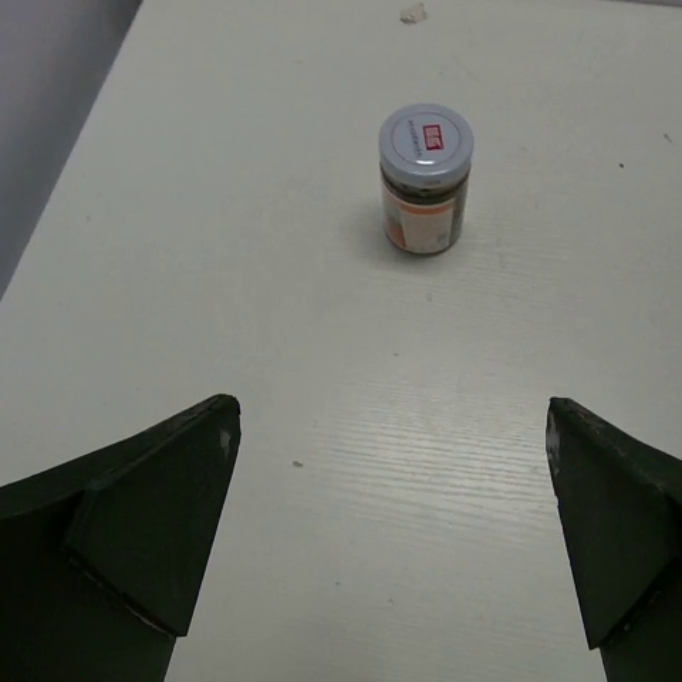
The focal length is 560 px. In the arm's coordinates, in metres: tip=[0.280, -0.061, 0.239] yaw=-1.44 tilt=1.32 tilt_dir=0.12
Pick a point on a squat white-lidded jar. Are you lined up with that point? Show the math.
Squat white-lidded jar: pixel (425, 138)
Going straight down, the gripper lands at: (387, 523)
Offset right in the picture ≈ 0.019 m
Offset up in the picture ≈ 0.223 m
Picture right, in the arm's axes = (cos(yaw), sin(yaw)) = (cos(-1.44), sin(-1.44)) = (0.130, -0.991)
Picture up, in the arm's axes = (-sin(yaw), cos(yaw)) = (0.991, 0.130)
Move = offset right × picture right + offset up × picture up = 0.019 × (0.130, -0.991) + 0.223 × (0.991, 0.130) = (0.223, 0.010) m
Goal = tip + move = (0.280, -0.061) + (0.223, 0.010) = (0.503, -0.051) m
Length of the move = √(0.223² + 0.010²) = 0.223 m
Lined up (within 0.02 m)? 0.223 ≥ 0.02, so no
